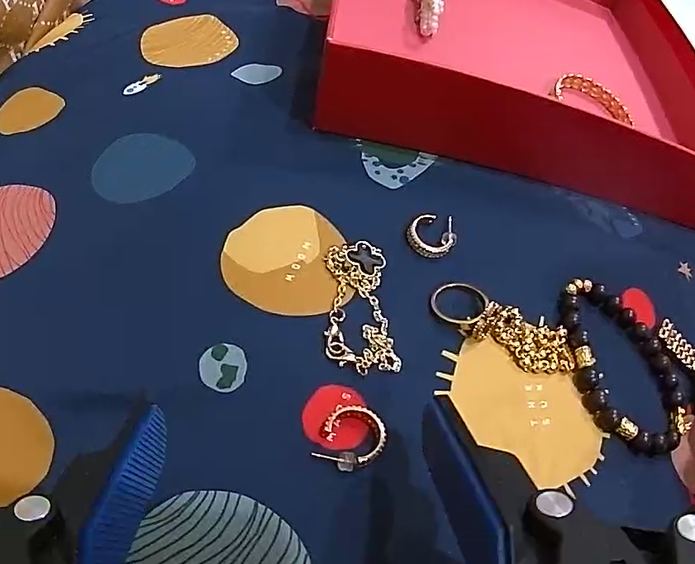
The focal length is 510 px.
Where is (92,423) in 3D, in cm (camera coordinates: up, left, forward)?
(-3.9, 6.8, 12.2)

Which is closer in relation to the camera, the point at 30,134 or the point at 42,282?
the point at 42,282

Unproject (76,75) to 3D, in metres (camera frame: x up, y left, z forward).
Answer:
(0.105, 0.134, 0.214)

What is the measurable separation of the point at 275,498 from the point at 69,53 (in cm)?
24.7

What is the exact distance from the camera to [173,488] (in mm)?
118

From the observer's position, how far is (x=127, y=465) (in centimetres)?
8.6

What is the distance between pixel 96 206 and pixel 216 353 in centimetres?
7.4

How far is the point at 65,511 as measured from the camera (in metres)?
0.070

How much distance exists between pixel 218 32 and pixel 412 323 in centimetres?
19.9

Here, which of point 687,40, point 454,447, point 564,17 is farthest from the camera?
point 564,17

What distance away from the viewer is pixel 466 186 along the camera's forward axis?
0.208m

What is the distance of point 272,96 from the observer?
0.223 metres

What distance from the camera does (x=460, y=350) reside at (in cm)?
16.2

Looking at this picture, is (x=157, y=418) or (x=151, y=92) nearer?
(x=157, y=418)

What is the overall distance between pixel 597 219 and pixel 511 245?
0.057m

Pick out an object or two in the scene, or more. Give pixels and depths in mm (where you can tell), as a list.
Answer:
- red tray (522, 158): 211 mm
- small hoop (429, 236)
- gold charm (506, 323): 173 mm
- dark bead bracelet (621, 368)
- gold chain (361, 306)
- gold hoop earring (353, 436)

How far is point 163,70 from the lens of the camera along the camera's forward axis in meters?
0.224

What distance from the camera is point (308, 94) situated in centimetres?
22.8
